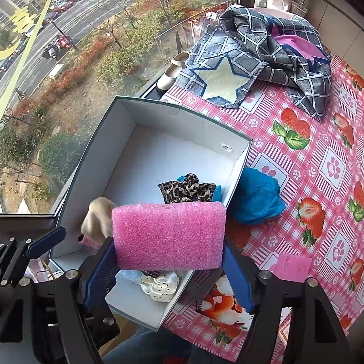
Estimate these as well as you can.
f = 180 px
the star located at x=222, y=82 or the grey open box located at x=183, y=121 farther away ... the star
width of the pink sponge located at x=169, y=235 ... 0.04 m
camera range to the pink sponge located at x=169, y=235 ... 0.10 m
